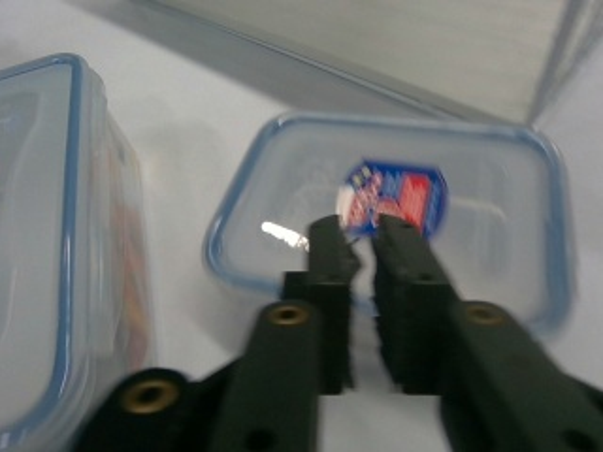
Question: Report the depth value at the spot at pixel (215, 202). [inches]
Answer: 9.3

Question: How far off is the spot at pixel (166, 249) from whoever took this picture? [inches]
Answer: 8.8

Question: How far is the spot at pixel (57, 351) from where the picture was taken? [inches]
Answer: 4.9

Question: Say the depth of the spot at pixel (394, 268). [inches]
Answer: 3.2

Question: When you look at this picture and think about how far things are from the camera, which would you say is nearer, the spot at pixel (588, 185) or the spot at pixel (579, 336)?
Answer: spot at pixel (579, 336)

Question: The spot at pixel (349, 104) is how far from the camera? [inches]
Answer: 10.4

